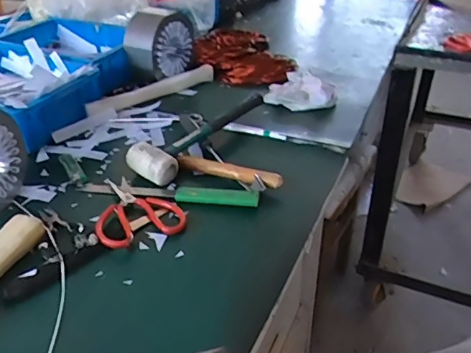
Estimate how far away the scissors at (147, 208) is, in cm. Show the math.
Edges: (107, 207), (179, 233)
Real span parallel to the image plane ≈ 10.6 cm
Span in the image = √((179 − 107)² + (233 − 207)²) = 77 px
Focal length ≈ 470 px
Distance from the camera = focal length × real span ÷ span in the image = 470 × 10.6 ÷ 77 = 64.7 cm
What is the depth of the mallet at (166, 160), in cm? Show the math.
Edges: (125, 160), (263, 102)
Real span parallel to the image plane ≈ 24.6 cm
Span in the image = √((263 − 125)² + (160 − 102)²) = 150 px
Distance from the camera = focal length × real span ÷ span in the image = 470 × 24.6 ÷ 150 = 77.1 cm
